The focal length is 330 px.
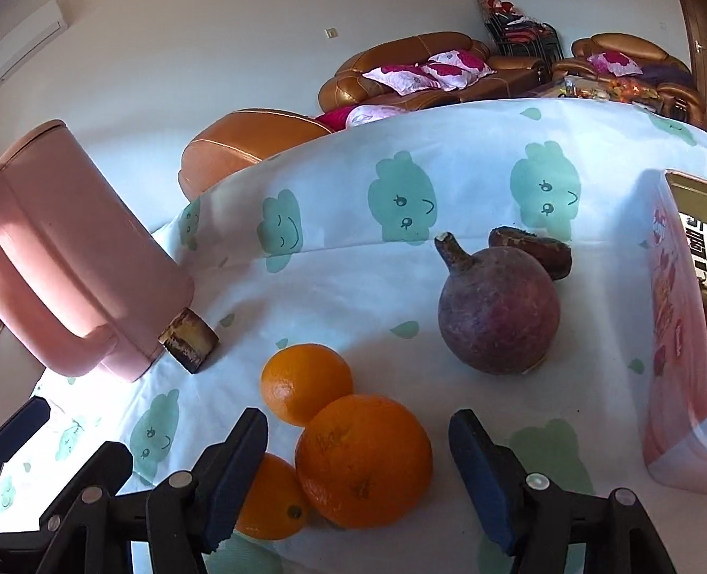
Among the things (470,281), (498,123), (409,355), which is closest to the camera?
(470,281)

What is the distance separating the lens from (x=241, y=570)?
91mm

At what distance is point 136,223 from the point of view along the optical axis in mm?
232

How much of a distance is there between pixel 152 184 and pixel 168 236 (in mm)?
1915

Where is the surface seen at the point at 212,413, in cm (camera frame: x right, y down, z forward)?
(-7.9, 6.8, 16.1)

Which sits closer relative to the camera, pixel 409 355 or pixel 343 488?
pixel 343 488

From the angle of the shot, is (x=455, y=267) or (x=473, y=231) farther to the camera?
(x=473, y=231)

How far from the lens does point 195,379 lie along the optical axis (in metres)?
0.186

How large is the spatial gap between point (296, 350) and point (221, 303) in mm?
131

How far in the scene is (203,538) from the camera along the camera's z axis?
51 millimetres

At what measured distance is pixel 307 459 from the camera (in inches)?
3.60

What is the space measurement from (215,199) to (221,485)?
0.256 m

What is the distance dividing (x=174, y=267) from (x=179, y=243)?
5.4 cm

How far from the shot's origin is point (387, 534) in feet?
0.296

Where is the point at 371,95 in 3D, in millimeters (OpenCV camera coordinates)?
(120, -1361, 2024)

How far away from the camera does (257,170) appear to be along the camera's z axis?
25.7 centimetres

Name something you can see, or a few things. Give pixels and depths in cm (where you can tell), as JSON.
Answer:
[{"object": "purple round fruit", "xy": [499, 312], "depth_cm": 9.8}, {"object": "biggest orange", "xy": [364, 461], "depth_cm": 8.3}, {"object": "small brown fruit", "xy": [532, 248]}, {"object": "pink tin box", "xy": [684, 389]}]

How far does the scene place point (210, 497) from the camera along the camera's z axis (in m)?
0.064
